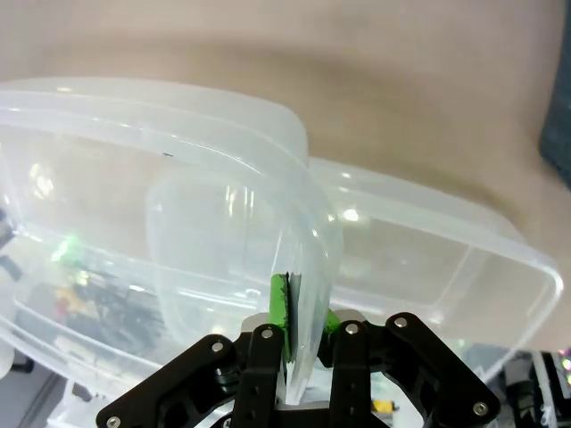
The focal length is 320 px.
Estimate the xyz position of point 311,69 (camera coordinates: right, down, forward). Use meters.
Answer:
(0.020, -0.118, 0.234)

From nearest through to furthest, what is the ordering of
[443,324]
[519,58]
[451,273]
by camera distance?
[519,58]
[451,273]
[443,324]

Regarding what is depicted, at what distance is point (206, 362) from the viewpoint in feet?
0.304

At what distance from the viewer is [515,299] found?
1.012 ft

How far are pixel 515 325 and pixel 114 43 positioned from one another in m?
0.558

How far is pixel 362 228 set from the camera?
0.989 feet

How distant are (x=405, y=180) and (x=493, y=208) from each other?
0.307ft

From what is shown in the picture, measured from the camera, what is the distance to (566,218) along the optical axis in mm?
244

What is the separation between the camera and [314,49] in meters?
0.225

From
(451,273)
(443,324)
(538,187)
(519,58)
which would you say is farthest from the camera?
(443,324)

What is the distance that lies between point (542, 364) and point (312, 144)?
1.771 meters

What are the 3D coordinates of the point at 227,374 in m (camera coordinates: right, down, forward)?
(-0.019, 0.050, 0.095)

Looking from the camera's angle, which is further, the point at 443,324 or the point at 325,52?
the point at 443,324

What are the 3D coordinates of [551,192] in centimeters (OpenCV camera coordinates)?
(25.5, -2.7, 23.5)

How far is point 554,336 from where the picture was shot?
0.329 meters

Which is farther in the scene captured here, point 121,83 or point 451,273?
point 451,273

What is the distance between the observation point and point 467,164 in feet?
0.806

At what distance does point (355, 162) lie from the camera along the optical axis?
268 millimetres

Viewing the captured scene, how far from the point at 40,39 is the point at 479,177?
482mm

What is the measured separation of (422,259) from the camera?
30.6 centimetres

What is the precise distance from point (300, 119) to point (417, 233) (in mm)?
152

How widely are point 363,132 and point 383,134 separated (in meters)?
0.016

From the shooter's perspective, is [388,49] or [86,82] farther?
[86,82]
